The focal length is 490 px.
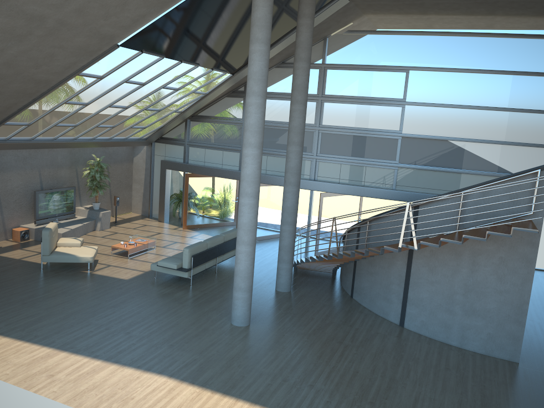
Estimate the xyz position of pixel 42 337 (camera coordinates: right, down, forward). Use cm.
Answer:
(-395, 231, 845)

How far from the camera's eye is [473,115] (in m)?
13.6

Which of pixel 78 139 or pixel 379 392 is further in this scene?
pixel 78 139

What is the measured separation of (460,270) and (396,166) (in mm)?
5548

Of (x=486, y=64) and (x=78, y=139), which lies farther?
(x=78, y=139)

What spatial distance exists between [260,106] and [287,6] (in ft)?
11.8

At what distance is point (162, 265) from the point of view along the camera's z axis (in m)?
11.5

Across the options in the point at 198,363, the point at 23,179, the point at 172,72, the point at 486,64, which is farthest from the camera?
the point at 23,179

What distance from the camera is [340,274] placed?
519 inches

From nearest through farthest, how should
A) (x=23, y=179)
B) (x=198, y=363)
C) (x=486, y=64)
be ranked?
(x=198, y=363)
(x=486, y=64)
(x=23, y=179)

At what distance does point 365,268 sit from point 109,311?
554 cm

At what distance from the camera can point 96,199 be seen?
646 inches

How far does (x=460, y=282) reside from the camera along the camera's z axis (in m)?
9.25

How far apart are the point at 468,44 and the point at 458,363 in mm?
8779

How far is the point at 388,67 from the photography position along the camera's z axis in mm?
13973

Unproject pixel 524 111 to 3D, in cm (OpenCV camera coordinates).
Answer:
(676, -249, 1323)

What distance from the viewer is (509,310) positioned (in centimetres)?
888

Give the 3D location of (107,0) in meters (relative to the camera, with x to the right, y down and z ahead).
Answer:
(-2.74, -3.39, 8.17)

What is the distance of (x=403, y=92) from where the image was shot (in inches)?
551

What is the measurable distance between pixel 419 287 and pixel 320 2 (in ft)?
22.8

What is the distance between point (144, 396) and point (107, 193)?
1212cm

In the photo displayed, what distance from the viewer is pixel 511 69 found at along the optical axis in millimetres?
13233
